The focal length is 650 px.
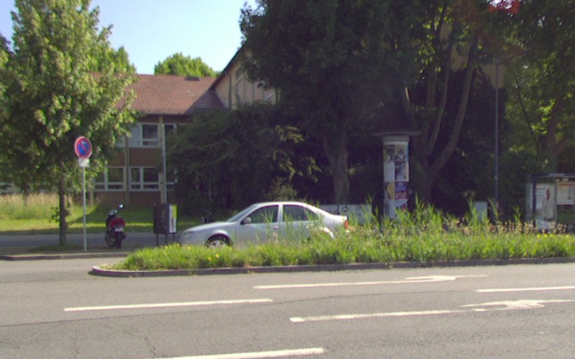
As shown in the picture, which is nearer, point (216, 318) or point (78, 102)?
point (216, 318)

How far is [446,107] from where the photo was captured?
38.8 m

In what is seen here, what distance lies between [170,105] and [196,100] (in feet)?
12.0

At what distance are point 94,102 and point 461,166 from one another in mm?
23165

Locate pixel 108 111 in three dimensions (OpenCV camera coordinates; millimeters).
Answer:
(-5260, -1929, 19820)

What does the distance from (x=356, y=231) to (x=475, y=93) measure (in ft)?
93.5

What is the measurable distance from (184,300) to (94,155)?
11.4 metres

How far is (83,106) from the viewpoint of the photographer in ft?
69.1

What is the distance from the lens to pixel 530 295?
9677 mm

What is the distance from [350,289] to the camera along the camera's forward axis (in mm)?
10465

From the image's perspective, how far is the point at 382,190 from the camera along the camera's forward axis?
3287 centimetres

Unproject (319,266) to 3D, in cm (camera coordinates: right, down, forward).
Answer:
(64, 168, 1298)

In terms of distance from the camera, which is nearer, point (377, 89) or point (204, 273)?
point (204, 273)

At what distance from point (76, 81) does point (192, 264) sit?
29.1 feet

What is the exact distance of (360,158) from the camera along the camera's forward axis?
124 ft

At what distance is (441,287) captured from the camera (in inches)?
421

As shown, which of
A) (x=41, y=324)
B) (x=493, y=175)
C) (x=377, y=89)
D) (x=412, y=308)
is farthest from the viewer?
(x=493, y=175)

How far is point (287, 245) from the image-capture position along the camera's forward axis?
46.1 feet

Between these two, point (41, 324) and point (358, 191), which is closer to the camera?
point (41, 324)

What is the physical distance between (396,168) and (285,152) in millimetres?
6376

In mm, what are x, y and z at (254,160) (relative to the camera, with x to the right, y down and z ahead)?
(-1667, -937, 33960)

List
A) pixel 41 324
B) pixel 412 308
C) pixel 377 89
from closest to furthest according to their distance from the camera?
pixel 41 324, pixel 412 308, pixel 377 89

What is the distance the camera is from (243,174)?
3444 cm
